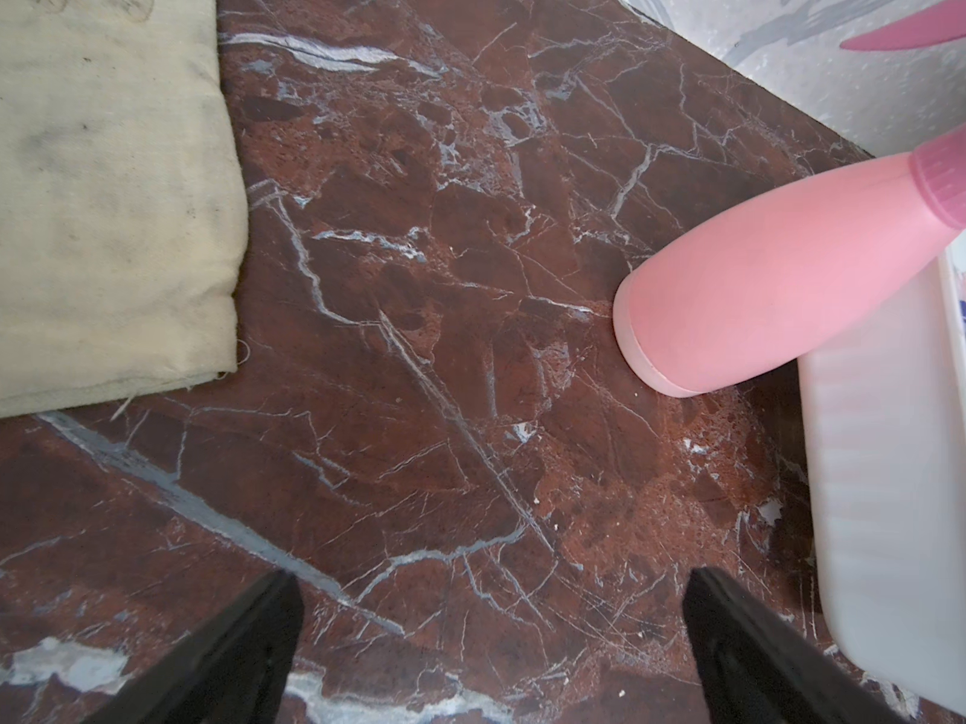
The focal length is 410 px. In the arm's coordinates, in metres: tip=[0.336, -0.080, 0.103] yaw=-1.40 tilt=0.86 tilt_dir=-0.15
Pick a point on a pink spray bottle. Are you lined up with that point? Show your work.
Pink spray bottle: at (779, 276)
Where the gripper would land, going straight down: (416, 550)
Offset right in the image ≈ 0.118 m
Offset up in the image ≈ 0.097 m
Image right, in the arm's axes = (cos(yaw), sin(yaw)) = (cos(-1.40), sin(-1.40)) = (0.170, -0.985)
Image up, in the arm's axes = (-sin(yaw), cos(yaw)) = (0.985, 0.170)
Move = offset right × image right + offset up × image up = 0.118 × (0.170, -0.985) + 0.097 × (0.985, 0.170) = (0.116, -0.100) m
New position = tip + move = (0.336, -0.080) + (0.116, -0.100) = (0.452, -0.180) m
Length of the move = √(0.116² + (-0.100)²) = 0.153 m
Lined up (within 0.02 m)? 0.153 ≥ 0.02, so no
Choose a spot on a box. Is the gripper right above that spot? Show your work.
Box: at (893, 501)
Where the gripper would land, going straight down: (416, 550)
Offset right in the image ≈ 0.180 m
Offset up in the image ≈ 0.019 m
Image right, in the arm's axes = (cos(yaw), sin(yaw)) = (cos(-1.40), sin(-1.40)) = (0.170, -0.985)
Image up, in the arm's axes = (-sin(yaw), cos(yaw)) = (0.985, 0.170)
Move = offset right × image right + offset up × image up = 0.180 × (0.170, -0.985) + 0.019 × (0.985, 0.170) = (0.049, -0.174) m
New position = tip + move = (0.336, -0.080) + (0.049, -0.174) = (0.385, -0.254) m
Length of the move = √(0.049² + (-0.174)²) = 0.181 m
Lined up (within 0.02 m)? 0.181 ≥ 0.02, so no
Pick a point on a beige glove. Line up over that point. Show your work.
Beige glove: at (58, 207)
Where the gripper would land, going straight down: (416, 550)
Offset right in the image ≈ -0.151 m
Offset up in the image ≈ 0.121 m
Image right, in the arm's axes = (cos(yaw), sin(yaw)) = (cos(-1.40), sin(-1.40)) = (0.170, -0.985)
Image up, in the arm's axes = (-sin(yaw), cos(yaw)) = (0.985, 0.170)
Move = offset right × image right + offset up × image up = -0.151 × (0.170, -0.985) + 0.121 × (0.985, 0.170) = (0.094, 0.169) m
New position = tip + move = (0.336, -0.080) + (0.094, 0.169) = (0.430, 0.089) m
Length of the move = √(0.094² + 0.169²) = 0.193 m
Lined up before the move (within 0.02 m)? 0.193 ≥ 0.02, so no
